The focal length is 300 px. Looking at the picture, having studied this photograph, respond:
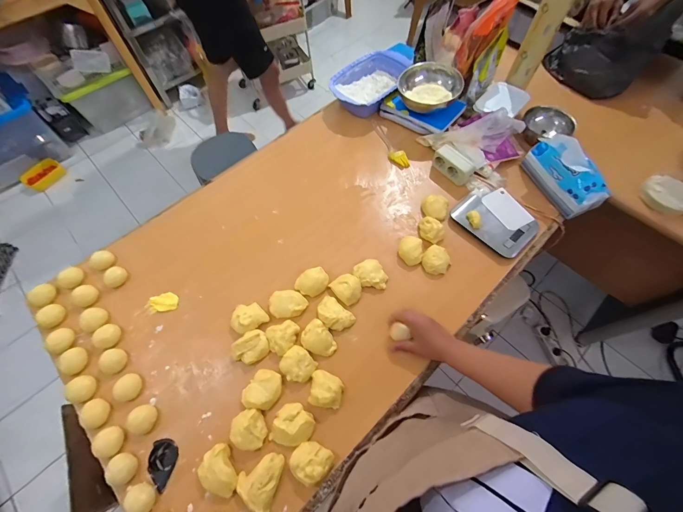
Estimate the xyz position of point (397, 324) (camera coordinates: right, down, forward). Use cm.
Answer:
(11.2, 13.6, 59.5)

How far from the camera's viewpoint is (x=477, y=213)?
0.712 meters

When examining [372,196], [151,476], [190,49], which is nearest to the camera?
[151,476]

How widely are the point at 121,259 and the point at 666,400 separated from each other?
1.927 metres

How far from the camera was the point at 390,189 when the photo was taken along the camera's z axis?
0.807 metres

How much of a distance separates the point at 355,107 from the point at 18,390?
1.898m

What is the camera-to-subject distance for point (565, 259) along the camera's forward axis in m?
1.214

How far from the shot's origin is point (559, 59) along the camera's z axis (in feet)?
3.314

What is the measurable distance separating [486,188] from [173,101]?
2211 mm

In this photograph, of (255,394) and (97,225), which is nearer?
(255,394)

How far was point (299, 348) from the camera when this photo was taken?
22.94 inches

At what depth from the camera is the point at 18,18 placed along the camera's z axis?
1400mm

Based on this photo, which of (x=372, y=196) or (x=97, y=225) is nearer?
(x=372, y=196)

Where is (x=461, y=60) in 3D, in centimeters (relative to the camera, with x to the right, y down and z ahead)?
(34.7, -56.7, 86.4)

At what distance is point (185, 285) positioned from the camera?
0.683 metres

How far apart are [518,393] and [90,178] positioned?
2310 millimetres

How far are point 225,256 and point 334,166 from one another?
374 mm

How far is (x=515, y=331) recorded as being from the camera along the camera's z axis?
130.7 cm

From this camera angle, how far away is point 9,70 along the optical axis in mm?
1685

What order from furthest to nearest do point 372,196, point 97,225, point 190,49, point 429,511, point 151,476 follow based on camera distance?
point 190,49, point 97,225, point 372,196, point 151,476, point 429,511

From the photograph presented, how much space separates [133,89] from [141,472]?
228.2 cm

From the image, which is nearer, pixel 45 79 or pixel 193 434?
pixel 193 434

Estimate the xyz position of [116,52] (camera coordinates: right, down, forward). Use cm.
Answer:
(-132.3, -120.0, 175.7)
